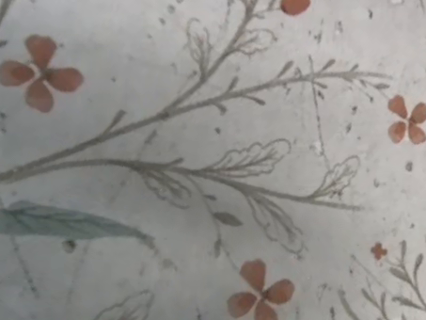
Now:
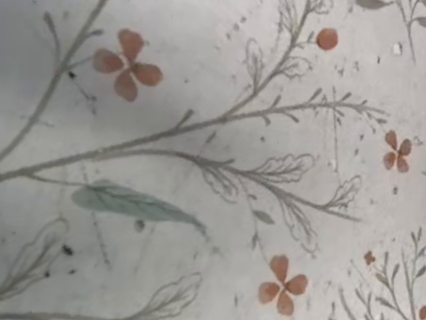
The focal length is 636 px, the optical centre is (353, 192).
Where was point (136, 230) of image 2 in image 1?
[66, 251]
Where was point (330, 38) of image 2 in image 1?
[299, 0]
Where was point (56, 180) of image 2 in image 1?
out of view
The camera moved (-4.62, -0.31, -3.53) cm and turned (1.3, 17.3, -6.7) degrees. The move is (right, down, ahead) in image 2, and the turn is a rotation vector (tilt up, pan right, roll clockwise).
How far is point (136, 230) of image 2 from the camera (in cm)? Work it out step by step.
Same point in image 1: (66, 251)
Lens distortion: small
Without the rotation = (66, 251) rotated by (-1.3, -17.3, 6.7) degrees = (-220, 226)
Disparity in x = -220 − 136 = -356 px
Pixels from centre = -220 − 353 = -573 px
Depth = (focal length × move right − pixels from centre × move ahead) ÷ disparity = (636 × (-4.62) − (-573) × (-3.53)) ÷ (-356) = (-2938.32 − 2022.69) ÷ (-356) = -4961.01 ÷ (-356) = 13.9 cm
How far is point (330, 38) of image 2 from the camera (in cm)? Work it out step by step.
Same point in image 1: (299, 0)
Lens distortion: small, but non-square pixels can throw off triangulation
Estimated depth ≈ 17.8 cm
